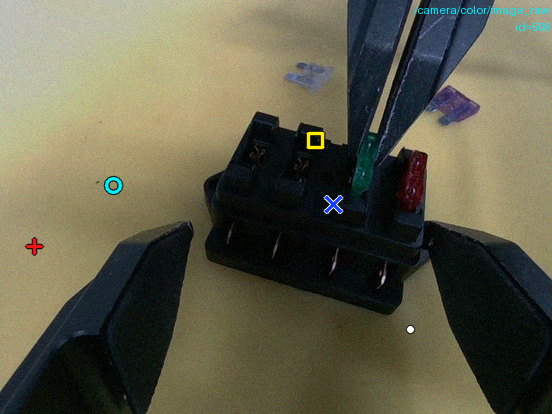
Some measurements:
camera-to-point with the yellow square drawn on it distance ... 10.7cm.
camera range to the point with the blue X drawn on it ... 9.9cm.
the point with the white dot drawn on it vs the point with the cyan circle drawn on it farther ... The point with the cyan circle drawn on it.
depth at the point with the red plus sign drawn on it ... 11.8cm.
